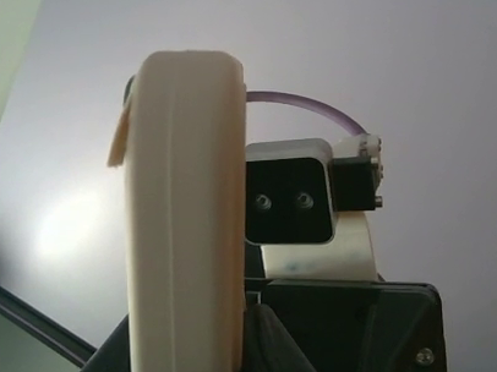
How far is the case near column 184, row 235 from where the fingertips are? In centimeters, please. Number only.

3.7

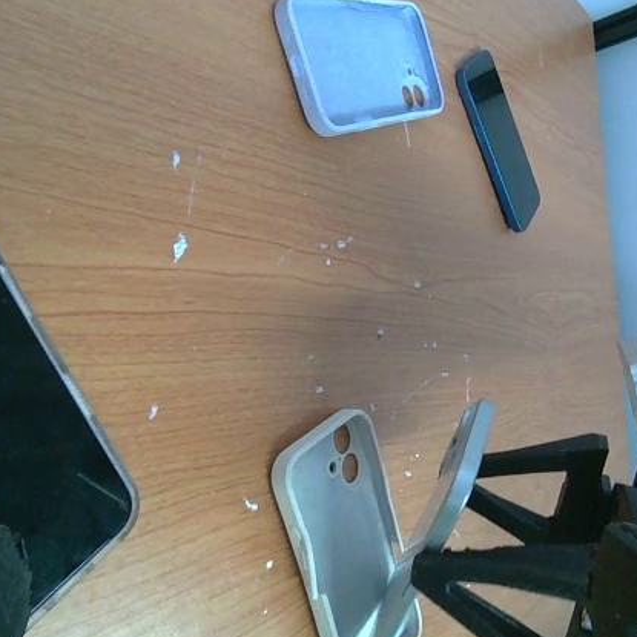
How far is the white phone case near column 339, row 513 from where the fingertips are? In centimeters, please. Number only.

23.3

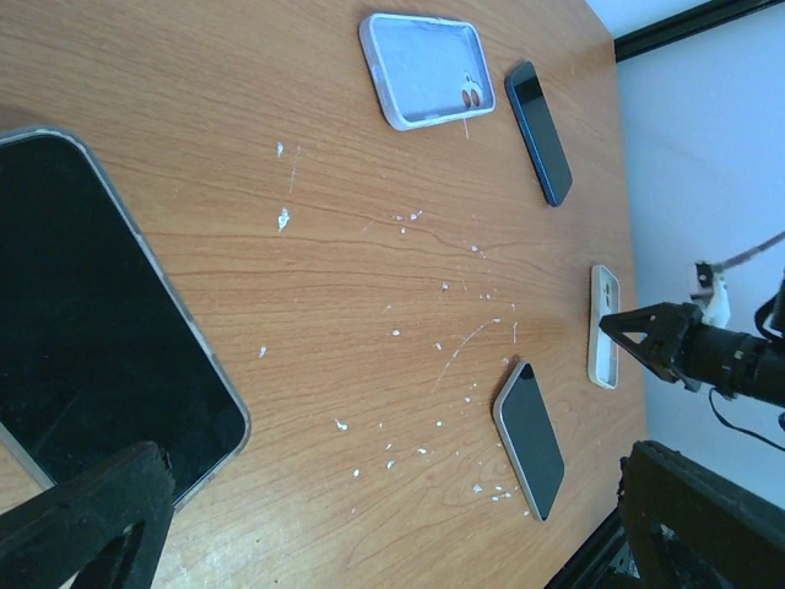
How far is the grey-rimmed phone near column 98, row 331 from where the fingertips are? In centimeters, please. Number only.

13.8

